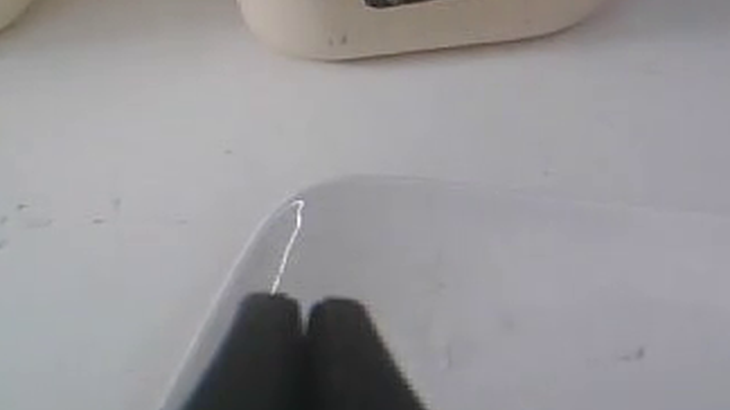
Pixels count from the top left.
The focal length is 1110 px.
Prompt: To point directly at the white plate at (x=665, y=393), which way does the arm need to shift in the wrist camera view, upward or downward?
Response: down

Prompt: To center the gripper on the white plate at (x=665, y=393), go left or right?
Response: right

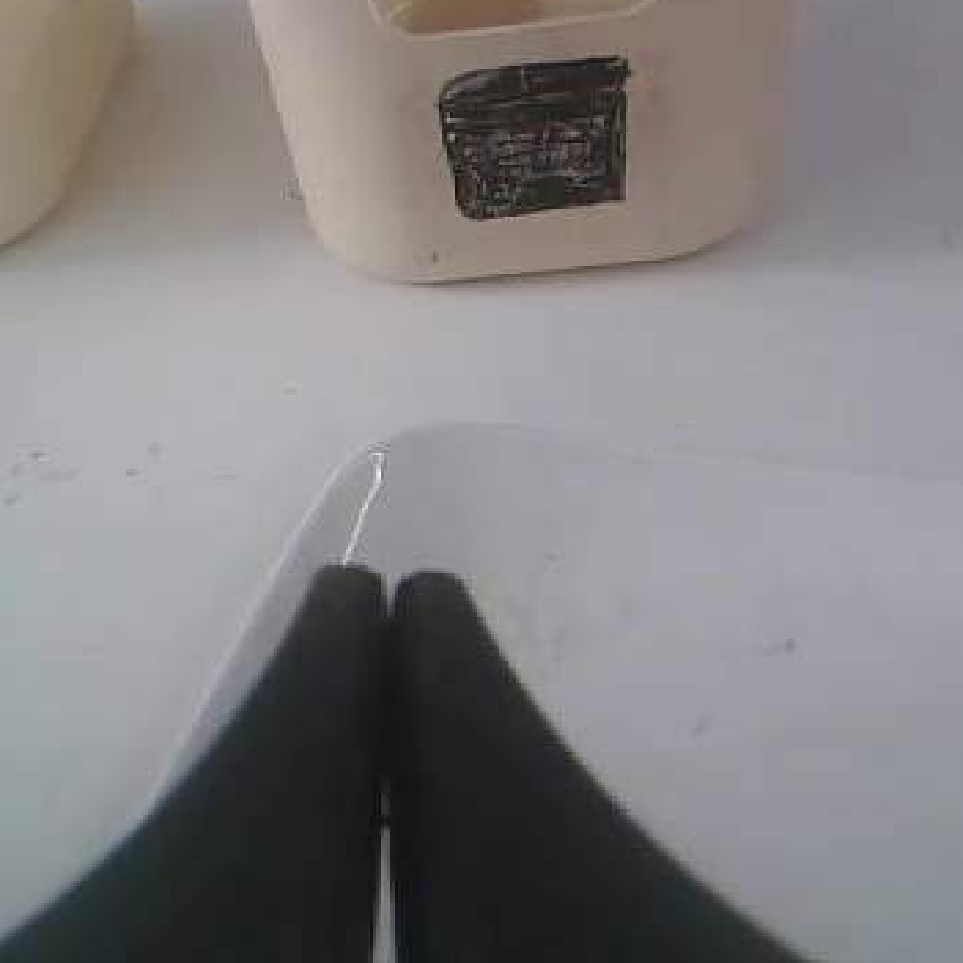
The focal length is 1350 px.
Prompt: To center the gripper on the white plate at (x=832, y=654), go left or right?
Response: right

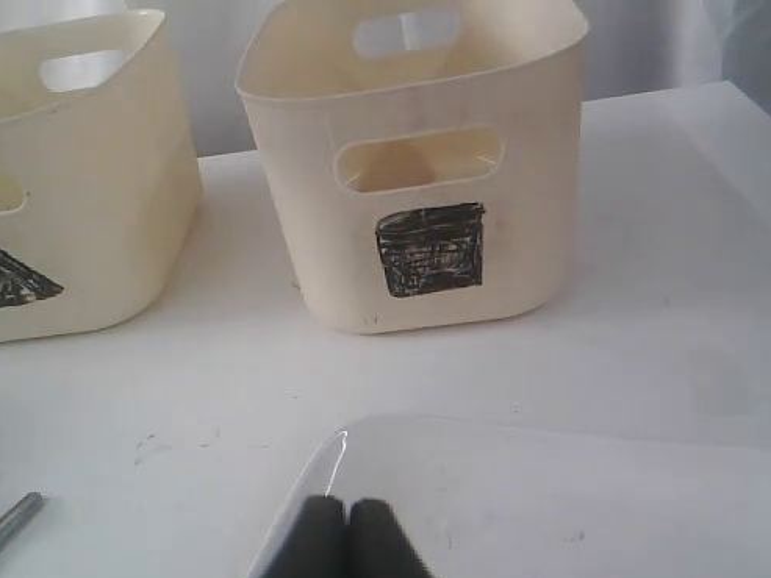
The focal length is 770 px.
Prompt: To center the gripper on the white plate at (x=629, y=563), go left or right?
Response: right

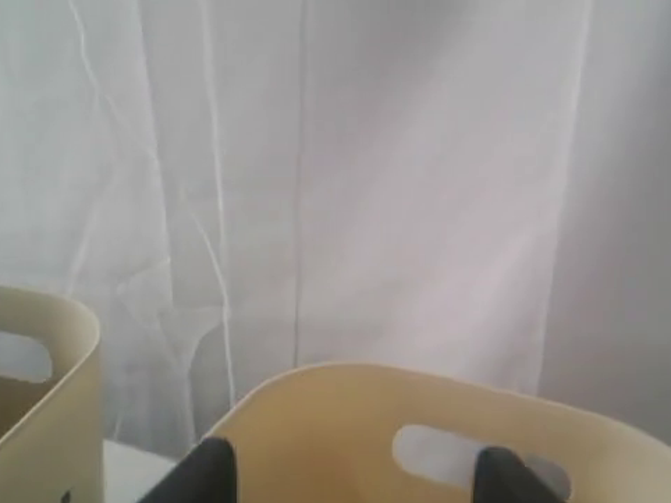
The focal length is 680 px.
Prompt: To center the gripper on the triangle bin at (x=607, y=488), go left or right?
Response: right

